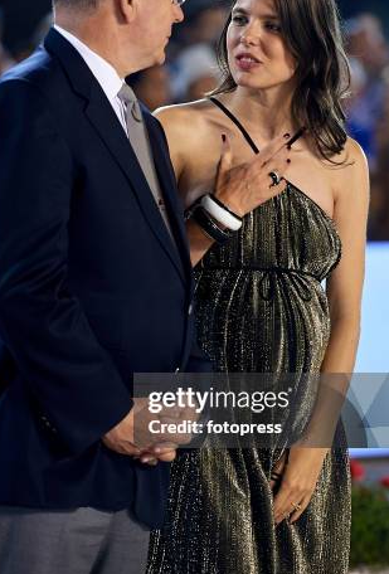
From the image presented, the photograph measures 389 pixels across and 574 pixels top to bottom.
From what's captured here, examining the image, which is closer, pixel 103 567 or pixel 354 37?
pixel 103 567

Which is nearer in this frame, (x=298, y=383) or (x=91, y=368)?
(x=91, y=368)

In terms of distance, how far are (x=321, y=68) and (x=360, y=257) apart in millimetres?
387

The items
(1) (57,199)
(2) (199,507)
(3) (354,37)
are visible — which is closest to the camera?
(1) (57,199)

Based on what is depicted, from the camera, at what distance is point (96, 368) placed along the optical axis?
3.67 m

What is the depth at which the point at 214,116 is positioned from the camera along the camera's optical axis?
487 cm

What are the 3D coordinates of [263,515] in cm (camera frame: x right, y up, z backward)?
(13, -42, -464)

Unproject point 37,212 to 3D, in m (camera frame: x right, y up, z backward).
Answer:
(-0.22, 0.11, -3.58)

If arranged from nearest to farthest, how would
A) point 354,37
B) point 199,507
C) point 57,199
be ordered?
point 57,199 → point 199,507 → point 354,37

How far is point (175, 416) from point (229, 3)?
1305 mm

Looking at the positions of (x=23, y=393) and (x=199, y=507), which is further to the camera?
(x=199, y=507)

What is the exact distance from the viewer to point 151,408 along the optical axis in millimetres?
3836

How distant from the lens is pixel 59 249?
362 centimetres

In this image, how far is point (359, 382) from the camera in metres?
4.80

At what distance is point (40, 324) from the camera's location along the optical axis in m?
3.58

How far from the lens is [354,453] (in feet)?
32.2

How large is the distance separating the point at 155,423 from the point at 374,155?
598 inches

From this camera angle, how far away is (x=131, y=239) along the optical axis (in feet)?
12.5

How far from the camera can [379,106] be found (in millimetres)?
19813

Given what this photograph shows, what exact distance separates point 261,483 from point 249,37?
82 centimetres

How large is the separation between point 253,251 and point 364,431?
0.41 m

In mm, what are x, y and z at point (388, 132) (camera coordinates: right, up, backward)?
(1474, 1173, -19267)

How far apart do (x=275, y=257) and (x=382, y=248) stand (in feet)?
18.7
